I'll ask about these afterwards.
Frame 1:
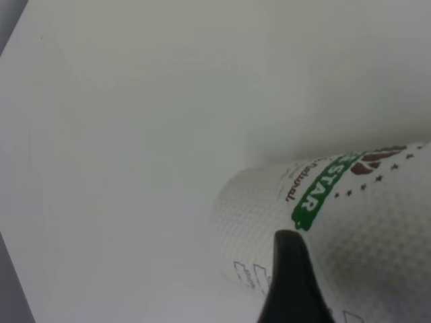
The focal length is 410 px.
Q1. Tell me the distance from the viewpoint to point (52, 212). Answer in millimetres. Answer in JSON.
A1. {"result_mm": 420}

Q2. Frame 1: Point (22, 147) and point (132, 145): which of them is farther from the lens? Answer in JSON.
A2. {"result": "point (22, 147)"}

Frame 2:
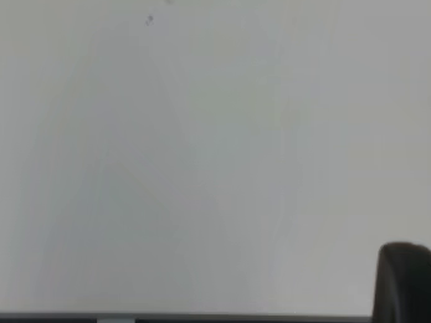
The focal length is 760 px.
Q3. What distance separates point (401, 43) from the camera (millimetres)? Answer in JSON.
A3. {"result_mm": 546}

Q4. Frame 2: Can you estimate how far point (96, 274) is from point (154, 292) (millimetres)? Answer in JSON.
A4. {"result_mm": 39}

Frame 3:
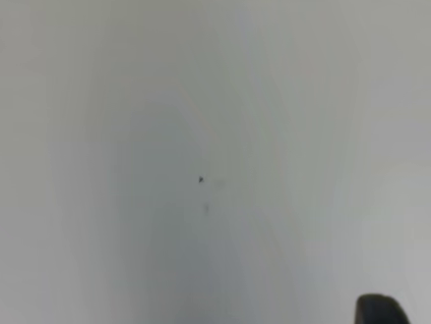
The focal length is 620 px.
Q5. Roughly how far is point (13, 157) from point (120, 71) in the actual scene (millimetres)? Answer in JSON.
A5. {"result_mm": 107}

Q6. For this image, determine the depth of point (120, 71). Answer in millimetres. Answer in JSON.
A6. {"result_mm": 497}

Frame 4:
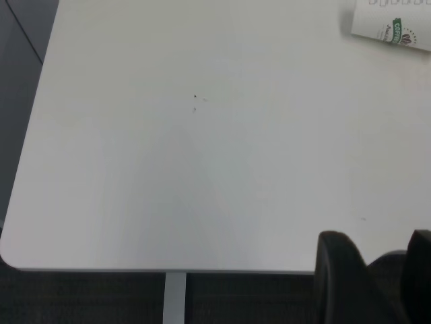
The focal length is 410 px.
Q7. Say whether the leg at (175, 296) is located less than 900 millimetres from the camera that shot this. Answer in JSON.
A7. {"result": false}

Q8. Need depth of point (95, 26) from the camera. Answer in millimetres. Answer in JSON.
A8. {"result_mm": 624}

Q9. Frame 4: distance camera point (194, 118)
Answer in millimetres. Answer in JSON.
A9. {"result_mm": 553}

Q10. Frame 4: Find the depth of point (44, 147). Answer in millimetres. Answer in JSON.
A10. {"result_mm": 540}

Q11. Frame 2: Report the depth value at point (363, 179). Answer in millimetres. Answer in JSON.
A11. {"result_mm": 506}

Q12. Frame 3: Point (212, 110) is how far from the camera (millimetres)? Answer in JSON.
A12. {"result_mm": 479}

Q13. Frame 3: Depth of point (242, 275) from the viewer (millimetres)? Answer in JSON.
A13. {"result_mm": 454}

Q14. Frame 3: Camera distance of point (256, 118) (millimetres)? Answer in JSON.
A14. {"result_mm": 472}

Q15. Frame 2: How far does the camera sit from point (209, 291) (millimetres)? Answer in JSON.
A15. {"result_mm": 478}

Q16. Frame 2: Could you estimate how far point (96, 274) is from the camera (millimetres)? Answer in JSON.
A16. {"result_mm": 482}

